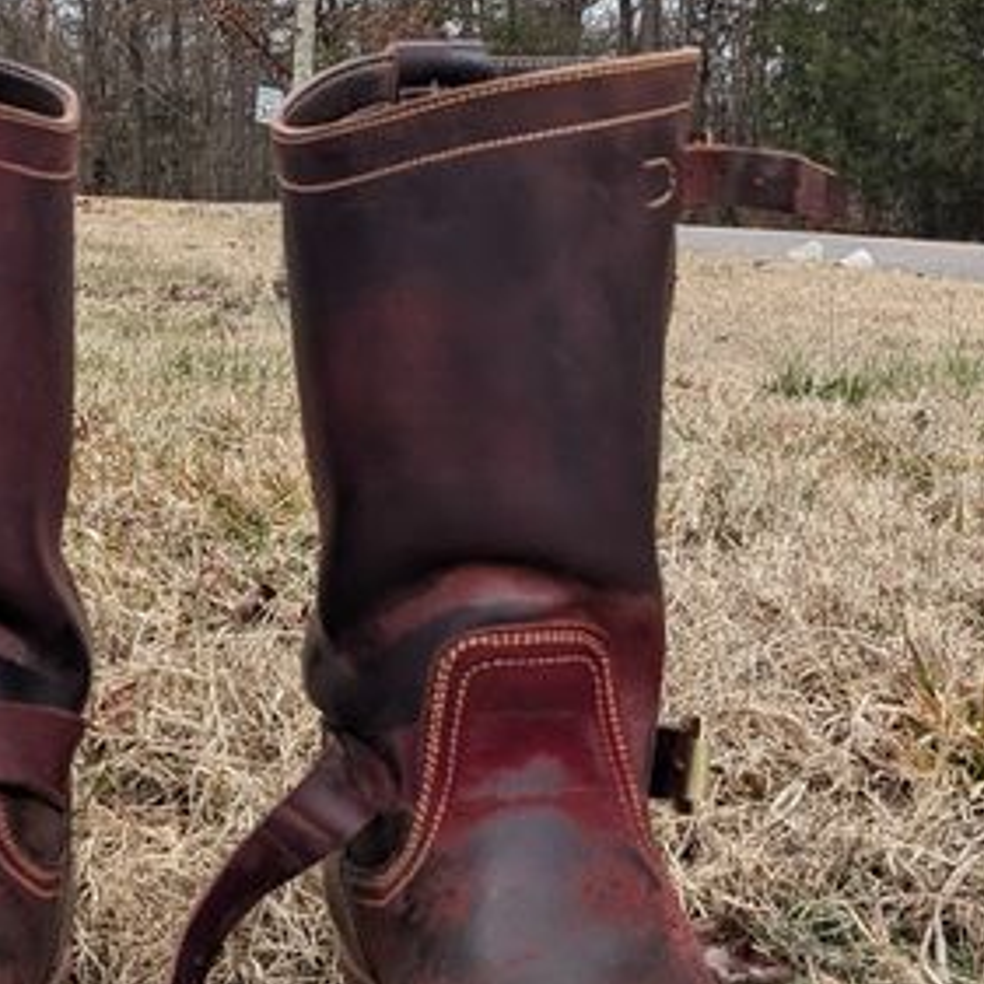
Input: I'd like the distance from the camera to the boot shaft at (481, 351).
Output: From where the picture was taken, the boot shaft at (481, 351) is about 81.1 cm away.
